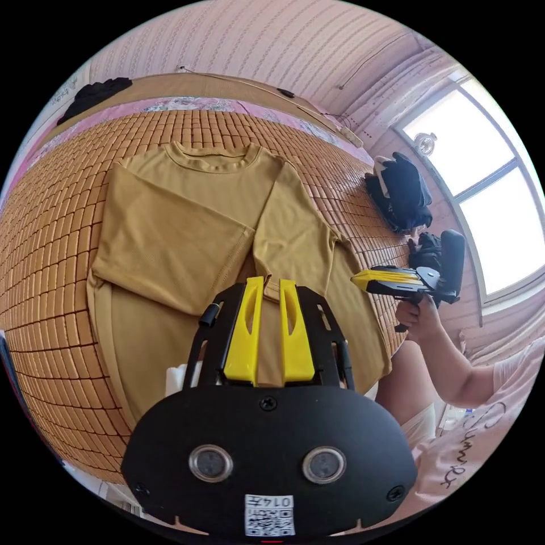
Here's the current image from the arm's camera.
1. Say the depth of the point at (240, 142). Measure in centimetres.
29.8 cm
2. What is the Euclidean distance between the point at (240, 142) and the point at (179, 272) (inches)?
13.6 in
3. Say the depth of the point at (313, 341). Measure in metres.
0.074 m
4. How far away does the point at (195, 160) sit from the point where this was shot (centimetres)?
22.5 cm
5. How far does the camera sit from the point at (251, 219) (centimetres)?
24.8 cm
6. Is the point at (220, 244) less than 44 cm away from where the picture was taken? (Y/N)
Y
